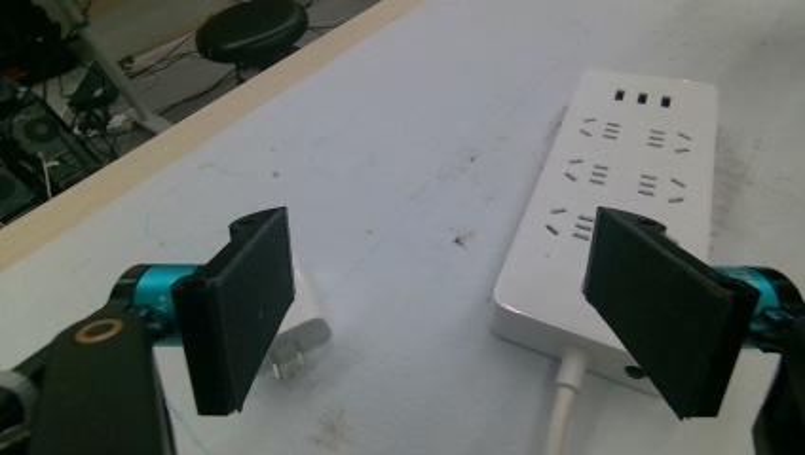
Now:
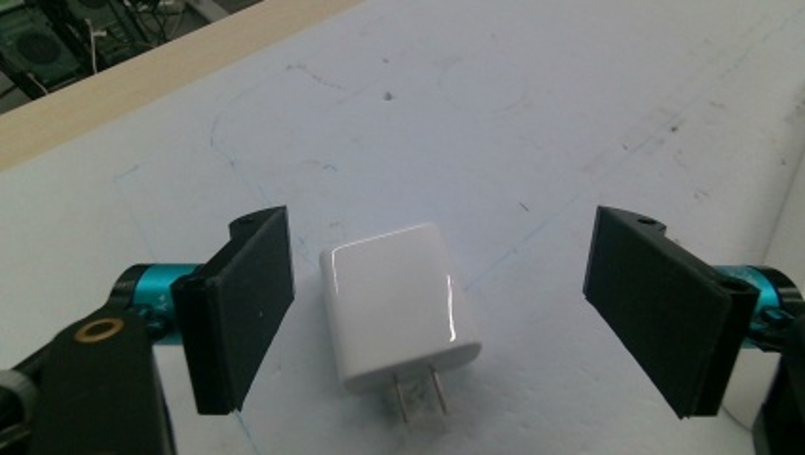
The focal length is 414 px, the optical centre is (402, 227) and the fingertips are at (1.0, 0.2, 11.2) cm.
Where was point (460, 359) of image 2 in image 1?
[315, 334]
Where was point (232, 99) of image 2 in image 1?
[161, 199]
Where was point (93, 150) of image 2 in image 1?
[54, 257]
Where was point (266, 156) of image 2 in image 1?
[187, 233]
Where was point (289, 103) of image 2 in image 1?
[203, 193]
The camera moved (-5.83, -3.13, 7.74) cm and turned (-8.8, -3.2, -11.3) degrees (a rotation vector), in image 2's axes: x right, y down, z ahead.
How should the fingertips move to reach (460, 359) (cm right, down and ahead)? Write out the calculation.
Match in image 1: (315, 334)
Lens distortion: small
Corrected for the turn = (315, 334) rotated by (8.8, 3.2, 11.3) degrees = (328, 252)
Disparity in x = 328 − 460 = -132 px
Pixels from centre = 328 − 402 = -74 px
Depth = (focal length × move right − pixels from centre × move ahead) / disparity = (414 × (-5.83) − (-74) × 7.74) / (-132) = (-2413.62 − (-572.76)) / (-132) = -1840.86 / (-132) = 13.9 cm
Right of the camera = (x − centre x) × depth / focal length = (460 − 402) × 13.9 / 414 = 1.9 cm
Down from the camera = (y − centre y) × depth / focal length = (359 − 227) × 13.9 / 414 = 4.4 cm
Offset = (right, down, depth) − fingertips = (1.9, 4.4, 13.9) − (1.0, 0.2, 11.2) = (0.9, 4.2, 2.7) cm
Between the fingers? no
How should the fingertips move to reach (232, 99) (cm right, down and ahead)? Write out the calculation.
Match in image 1: (161, 199)
Lens distortion: small, but the parallax is too slight for a reliable depth
Depth by eye ≈ 24.2 cm
Right of the camera = (x − centre x) × depth / focal length = (232 − 402) × 24.2 / 414 = -9.9 cm
Down from the camera = (y − centre y) × depth / focal length = (99 − 227) × 24.2 / 414 = -7.5 cm
Offset = (right, down, depth) − fingertips = (-9.9, -7.5, 24.2) − (1.0, 0.2, 11.2) = (-10.9, -7.7, 13.0) cm
Between the fingers? no
